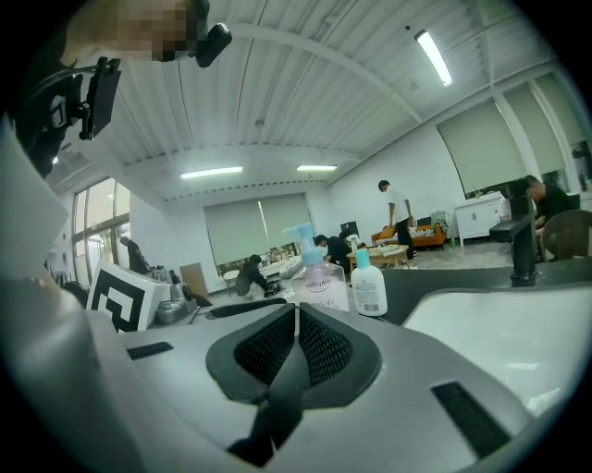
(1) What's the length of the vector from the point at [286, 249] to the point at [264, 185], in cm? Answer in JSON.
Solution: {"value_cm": 227}
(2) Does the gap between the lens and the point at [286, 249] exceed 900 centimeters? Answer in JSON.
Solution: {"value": false}
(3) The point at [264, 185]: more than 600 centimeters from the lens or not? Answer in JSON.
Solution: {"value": false}
